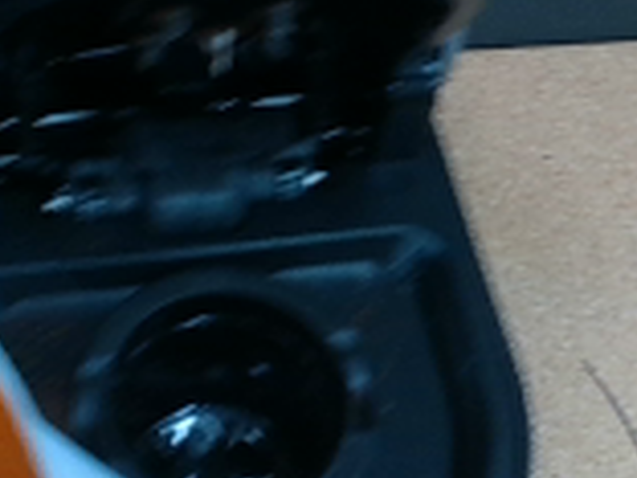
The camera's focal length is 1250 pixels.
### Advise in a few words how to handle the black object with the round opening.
Grip its solid outer edge gently.

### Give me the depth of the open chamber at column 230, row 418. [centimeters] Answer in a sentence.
Seen from the camera, the open chamber at column 230, row 418 lies at a depth of 28.2 cm.

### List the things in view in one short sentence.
A black object with a round opening sits on a speckled tan surface, with something orange and pale blue at the lower-left edge.

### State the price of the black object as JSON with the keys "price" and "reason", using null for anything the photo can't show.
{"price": null, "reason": "The price can't be told from the photo."}

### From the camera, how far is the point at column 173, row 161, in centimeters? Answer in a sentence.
The distance between the lens and the point at column 173, row 161 is 25.3 cm.

